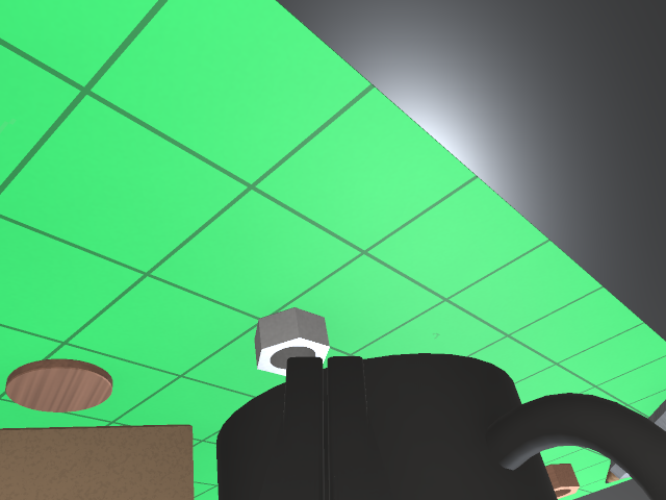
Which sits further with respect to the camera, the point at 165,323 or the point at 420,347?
the point at 420,347

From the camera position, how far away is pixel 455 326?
0.130m

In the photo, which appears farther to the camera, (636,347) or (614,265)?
(636,347)

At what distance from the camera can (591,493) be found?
10.73 inches

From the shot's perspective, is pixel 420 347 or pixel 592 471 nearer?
pixel 420 347

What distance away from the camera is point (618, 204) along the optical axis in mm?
105

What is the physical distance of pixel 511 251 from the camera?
11.1 centimetres

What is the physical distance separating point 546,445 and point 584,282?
33mm

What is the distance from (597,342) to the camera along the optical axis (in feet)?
0.483

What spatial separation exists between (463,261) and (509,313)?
2.5 cm

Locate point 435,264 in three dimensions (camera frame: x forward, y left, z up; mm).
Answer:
(110, -19, -3)

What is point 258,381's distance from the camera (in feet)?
0.443

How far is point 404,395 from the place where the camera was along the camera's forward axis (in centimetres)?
12.9

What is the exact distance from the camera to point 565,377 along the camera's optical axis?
162 mm

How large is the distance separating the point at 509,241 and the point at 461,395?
4.2cm

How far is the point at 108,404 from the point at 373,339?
59 millimetres

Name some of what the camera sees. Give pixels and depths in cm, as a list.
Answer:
- nut (286, 334): 11.0 cm
- coin (58, 385): 11.8 cm

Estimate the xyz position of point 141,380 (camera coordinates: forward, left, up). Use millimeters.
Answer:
(126, 40, -27)
